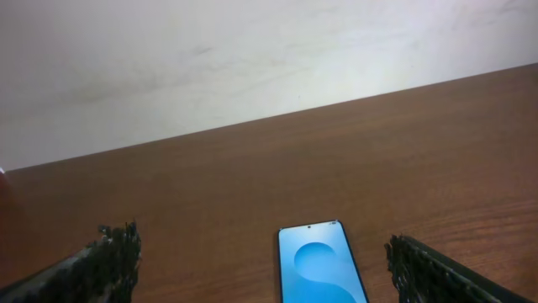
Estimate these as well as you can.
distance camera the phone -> 0.267 metres
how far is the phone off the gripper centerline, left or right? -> 0.051 metres right
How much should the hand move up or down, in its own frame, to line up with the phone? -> 0.156 metres down
